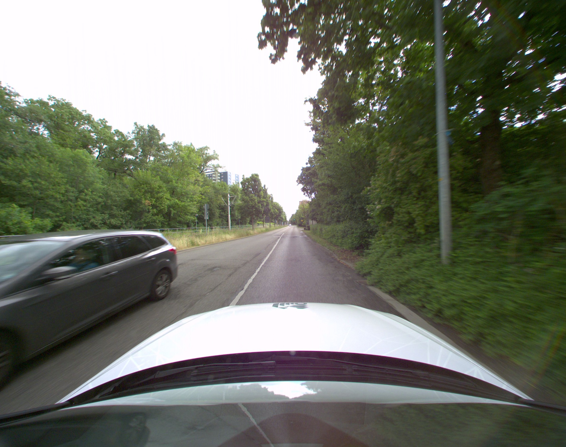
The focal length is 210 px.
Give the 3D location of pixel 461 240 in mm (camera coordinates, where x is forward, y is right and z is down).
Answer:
(3874, 3185, 331)

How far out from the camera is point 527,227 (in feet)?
9.23

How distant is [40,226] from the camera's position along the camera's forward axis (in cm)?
2143

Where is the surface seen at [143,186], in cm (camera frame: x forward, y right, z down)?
(3213, -2181, -531)

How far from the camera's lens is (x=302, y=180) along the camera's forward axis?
97.8 ft

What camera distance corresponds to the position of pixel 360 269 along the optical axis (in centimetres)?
645

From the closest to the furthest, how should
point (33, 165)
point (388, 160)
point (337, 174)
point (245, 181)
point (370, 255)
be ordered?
1. point (388, 160)
2. point (370, 255)
3. point (337, 174)
4. point (33, 165)
5. point (245, 181)

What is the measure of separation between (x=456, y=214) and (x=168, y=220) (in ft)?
146

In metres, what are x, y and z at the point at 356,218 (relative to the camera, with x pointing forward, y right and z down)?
(10.66, 3.48, -0.18)

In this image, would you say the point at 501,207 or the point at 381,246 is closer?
the point at 501,207

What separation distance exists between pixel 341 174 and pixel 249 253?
6.28 metres

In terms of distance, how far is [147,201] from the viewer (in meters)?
31.4

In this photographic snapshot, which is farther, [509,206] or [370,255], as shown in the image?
[370,255]

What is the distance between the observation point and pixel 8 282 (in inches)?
86.2

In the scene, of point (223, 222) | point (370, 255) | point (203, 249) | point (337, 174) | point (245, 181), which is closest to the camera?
point (370, 255)

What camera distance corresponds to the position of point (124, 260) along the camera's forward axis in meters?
3.55

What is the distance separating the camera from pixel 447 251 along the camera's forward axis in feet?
12.7

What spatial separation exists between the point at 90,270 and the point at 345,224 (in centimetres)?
923

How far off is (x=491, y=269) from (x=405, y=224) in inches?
92.8

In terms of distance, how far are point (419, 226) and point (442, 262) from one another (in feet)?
5.26

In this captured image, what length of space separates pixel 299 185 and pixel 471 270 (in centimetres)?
2776

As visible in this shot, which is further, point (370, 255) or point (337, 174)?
point (337, 174)

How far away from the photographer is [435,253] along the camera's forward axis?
4.31 metres
